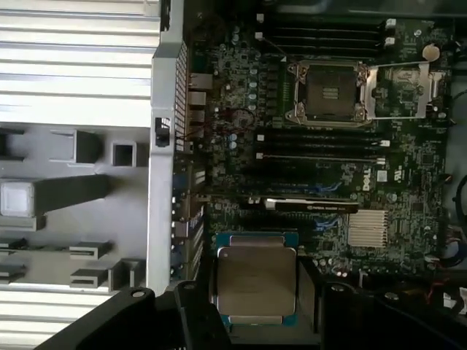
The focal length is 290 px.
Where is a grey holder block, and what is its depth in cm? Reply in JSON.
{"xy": [85, 277], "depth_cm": 35.1}
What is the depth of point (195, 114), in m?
0.327
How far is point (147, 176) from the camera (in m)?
0.366
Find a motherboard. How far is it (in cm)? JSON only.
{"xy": [319, 136], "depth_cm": 34.2}
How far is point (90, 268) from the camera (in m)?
0.371
